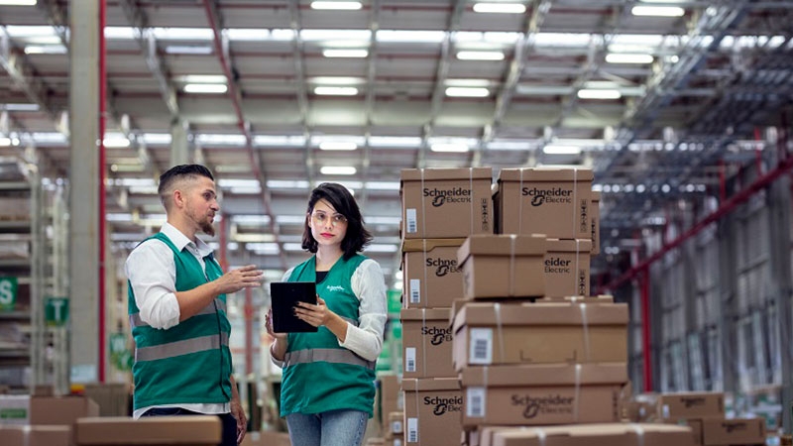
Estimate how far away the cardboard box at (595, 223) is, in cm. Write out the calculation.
Opposite edges: (596, 190), (595, 255)
Actual size: about 33.9 cm
Size in pixels = sqrt((596 - 595)^2 + (255 - 190)^2) = 65 px
Focal length: about 1190 px
Distance from the camera = focal length * actual size / size in pixels = 1190 * 33.9 / 65 = 620.6 cm
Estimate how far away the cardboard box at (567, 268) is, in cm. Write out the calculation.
Opposite edges: (567, 239), (567, 297)
Actual size: about 29.5 cm
Size in pixels = 297 - 239 = 58 px
Distance from the camera = focal length * actual size / size in pixels = 1190 * 29.5 / 58 = 605.3 cm
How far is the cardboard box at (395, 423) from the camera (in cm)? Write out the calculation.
Opposite edges: (395, 411), (394, 436)
Actual size: about 22.3 cm
Size in pixels = sqrt((395 - 394)^2 + (436 - 411)^2) = 25 px
Distance from the camera = focal length * actual size / size in pixels = 1190 * 22.3 / 25 = 1061.5 cm
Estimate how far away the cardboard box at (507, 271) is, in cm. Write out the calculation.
Opposite edges: (458, 266), (544, 266)
Actual size: about 36.0 cm
Size in pixels = 544 - 458 = 86 px
Distance from the camera = focal length * actual size / size in pixels = 1190 * 36.0 / 86 = 498.1 cm
